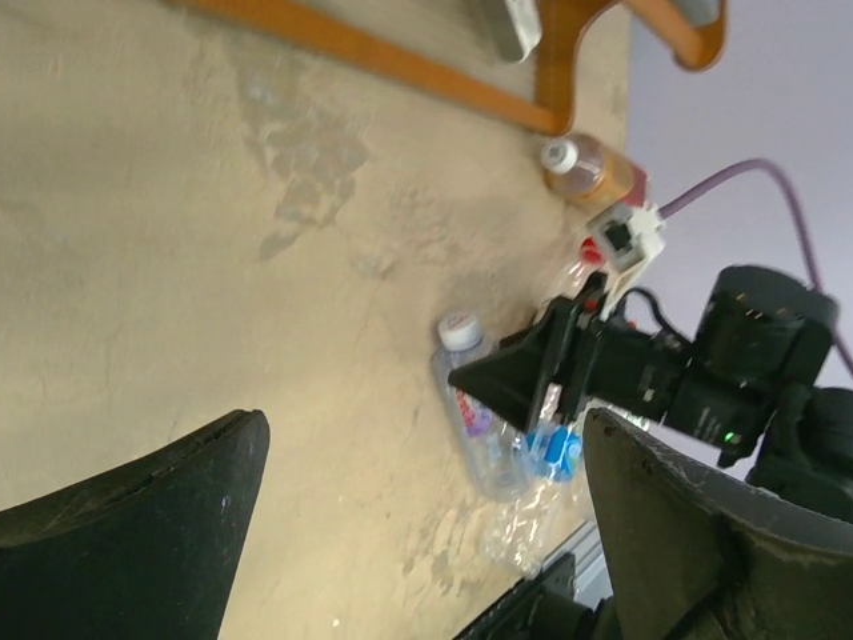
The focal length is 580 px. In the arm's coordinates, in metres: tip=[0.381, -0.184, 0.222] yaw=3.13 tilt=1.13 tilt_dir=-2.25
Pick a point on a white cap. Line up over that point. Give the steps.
White cap: at (461, 332)
Where the gripper would land: (89, 359)
Gap right in the picture ≈ 0.284 m
Gap up in the picture ≈ 0.000 m
Picture right, in the arm's axes = (cos(yaw), sin(yaw)) = (cos(3.13), sin(3.13)) = (-1.000, 0.012)
Picture up, in the arm's axes = (-sin(yaw), cos(yaw)) = (-0.012, -1.000)
Move = gap right · picture right + gap up · picture up = 0.284 · (-1.000, 0.012) + 0.000 · (-0.012, -1.000) = (-0.284, 0.003) m
Target = tip + move = (0.381, -0.184) + (-0.284, 0.003) = (0.097, -0.181) m
Distance to move = √((-0.284)² + 0.003²) = 0.284 m
Already lined up (within 0.02 m)? 0.284 ≥ 0.02, so no
